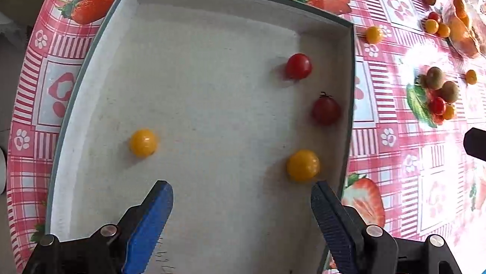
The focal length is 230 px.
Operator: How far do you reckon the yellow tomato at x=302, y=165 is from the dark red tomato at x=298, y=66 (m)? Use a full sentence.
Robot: The vector from the yellow tomato at x=302, y=165 to the dark red tomato at x=298, y=66 has a length of 0.078 m.
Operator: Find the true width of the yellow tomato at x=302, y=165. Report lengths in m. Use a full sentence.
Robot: To grasp the yellow tomato at x=302, y=165, the gripper must open about 0.025 m.
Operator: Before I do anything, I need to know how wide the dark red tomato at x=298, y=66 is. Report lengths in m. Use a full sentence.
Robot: From the image, the width of the dark red tomato at x=298, y=66 is estimated at 0.022 m.
